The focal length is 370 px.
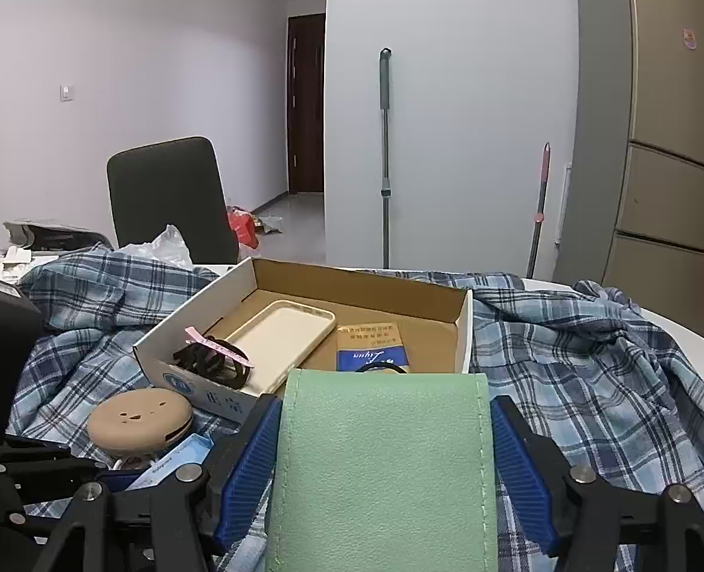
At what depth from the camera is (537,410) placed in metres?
0.23

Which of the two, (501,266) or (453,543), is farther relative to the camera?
(501,266)

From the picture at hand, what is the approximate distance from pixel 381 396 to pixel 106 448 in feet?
0.61

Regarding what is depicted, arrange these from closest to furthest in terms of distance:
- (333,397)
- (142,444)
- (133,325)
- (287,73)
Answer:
(333,397) < (142,444) < (133,325) < (287,73)

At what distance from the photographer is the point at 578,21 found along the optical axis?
0.87m

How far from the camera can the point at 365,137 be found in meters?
1.28

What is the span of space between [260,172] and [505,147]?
9.155 feet

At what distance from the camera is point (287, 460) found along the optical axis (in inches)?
3.91

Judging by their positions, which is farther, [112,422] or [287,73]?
[287,73]

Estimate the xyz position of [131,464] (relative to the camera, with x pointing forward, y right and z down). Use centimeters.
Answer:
(17.9, -14.2, 10.8)

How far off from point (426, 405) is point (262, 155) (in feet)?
12.18

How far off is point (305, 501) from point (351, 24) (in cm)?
144.4

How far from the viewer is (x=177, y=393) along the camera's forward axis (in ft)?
0.76

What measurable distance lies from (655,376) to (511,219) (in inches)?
46.73

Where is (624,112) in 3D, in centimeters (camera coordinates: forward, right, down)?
(67.5, 69.5, -47.2)

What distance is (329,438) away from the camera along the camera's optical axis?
0.10 m

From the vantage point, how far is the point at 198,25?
2000mm

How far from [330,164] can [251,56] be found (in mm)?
2411

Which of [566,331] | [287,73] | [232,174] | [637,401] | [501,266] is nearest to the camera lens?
[637,401]

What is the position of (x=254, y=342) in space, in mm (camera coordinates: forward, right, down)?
(316, -87, 49)

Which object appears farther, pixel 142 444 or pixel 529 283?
pixel 529 283

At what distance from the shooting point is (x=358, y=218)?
4.647ft

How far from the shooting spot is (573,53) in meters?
0.94
